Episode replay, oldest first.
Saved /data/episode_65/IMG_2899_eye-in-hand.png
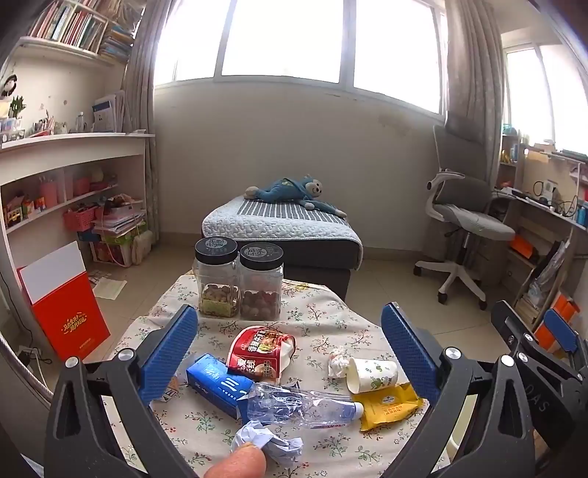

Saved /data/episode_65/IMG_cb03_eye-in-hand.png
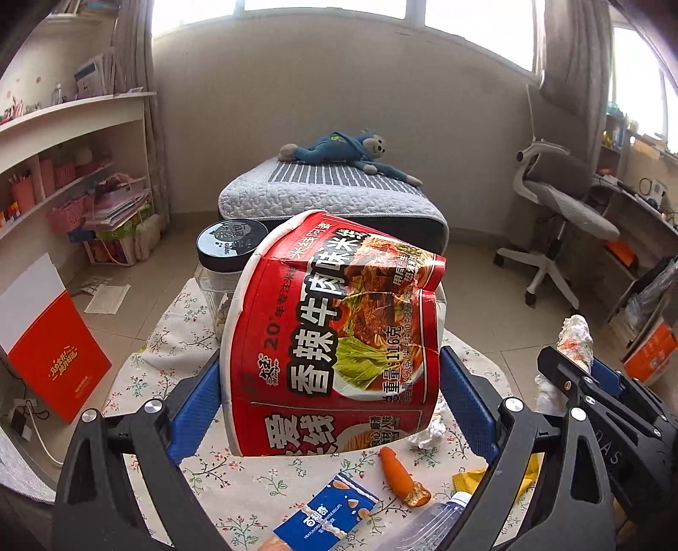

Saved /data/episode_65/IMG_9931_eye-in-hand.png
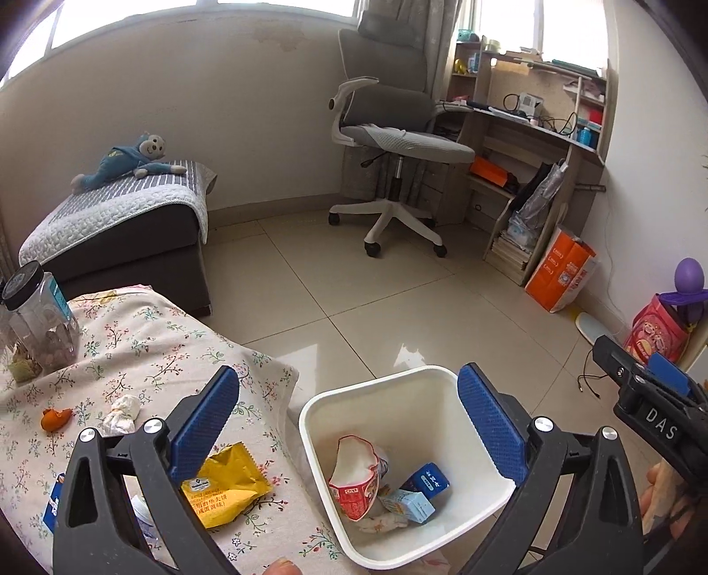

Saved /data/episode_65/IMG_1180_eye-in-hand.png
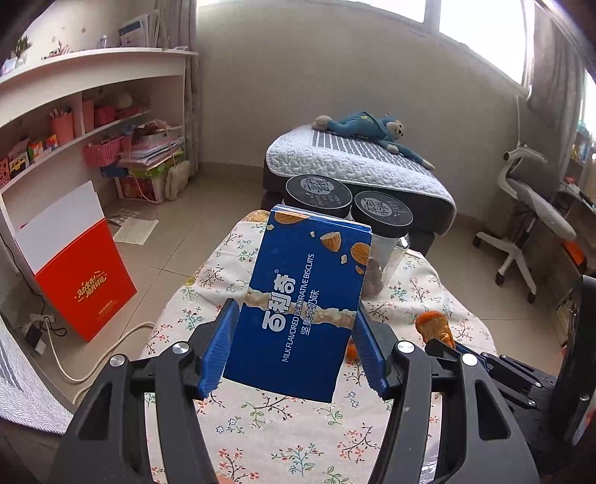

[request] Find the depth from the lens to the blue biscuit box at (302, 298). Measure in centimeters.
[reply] around 10.4 cm
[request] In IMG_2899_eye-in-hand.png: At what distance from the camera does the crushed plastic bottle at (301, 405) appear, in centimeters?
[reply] around 27.5 cm
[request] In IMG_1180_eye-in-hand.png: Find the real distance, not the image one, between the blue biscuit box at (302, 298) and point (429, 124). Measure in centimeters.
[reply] around 123.8 cm
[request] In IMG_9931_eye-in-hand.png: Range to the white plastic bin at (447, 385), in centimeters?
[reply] around 34.6 cm
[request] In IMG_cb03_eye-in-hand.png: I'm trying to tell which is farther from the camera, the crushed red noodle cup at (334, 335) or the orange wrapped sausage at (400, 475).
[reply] the orange wrapped sausage
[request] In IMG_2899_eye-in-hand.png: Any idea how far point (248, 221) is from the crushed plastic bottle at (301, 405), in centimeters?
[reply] around 60.4 cm
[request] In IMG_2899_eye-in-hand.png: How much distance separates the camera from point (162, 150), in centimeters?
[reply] around 116.4 cm
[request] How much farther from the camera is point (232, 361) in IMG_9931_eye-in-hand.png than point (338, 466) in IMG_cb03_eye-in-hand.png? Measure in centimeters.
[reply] 9.0 cm
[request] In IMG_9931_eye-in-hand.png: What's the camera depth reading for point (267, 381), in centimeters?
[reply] around 40.6 cm
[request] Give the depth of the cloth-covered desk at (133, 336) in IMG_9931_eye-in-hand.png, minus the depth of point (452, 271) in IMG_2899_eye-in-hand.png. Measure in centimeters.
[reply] -80.0 cm
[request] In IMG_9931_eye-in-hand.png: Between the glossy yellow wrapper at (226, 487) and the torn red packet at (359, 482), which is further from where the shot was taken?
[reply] the torn red packet
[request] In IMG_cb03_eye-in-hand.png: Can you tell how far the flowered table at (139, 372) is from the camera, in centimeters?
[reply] around 29.0 cm
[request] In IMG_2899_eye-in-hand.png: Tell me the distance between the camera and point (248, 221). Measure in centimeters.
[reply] around 76.5 cm
